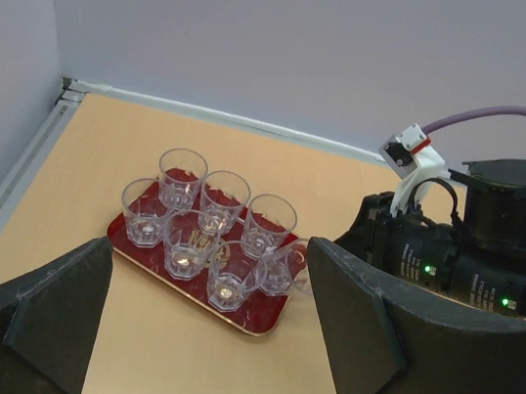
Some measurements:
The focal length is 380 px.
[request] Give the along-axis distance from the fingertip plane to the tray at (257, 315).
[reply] About 10.3 cm along the axis.
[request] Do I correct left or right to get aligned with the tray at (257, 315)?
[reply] Confirmed: right.
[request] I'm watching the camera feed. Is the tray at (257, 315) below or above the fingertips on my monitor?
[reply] In the image, the tray at (257, 315) is below the fingertips.
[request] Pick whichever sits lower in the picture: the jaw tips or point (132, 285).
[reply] Point (132, 285) is lower in the picture.
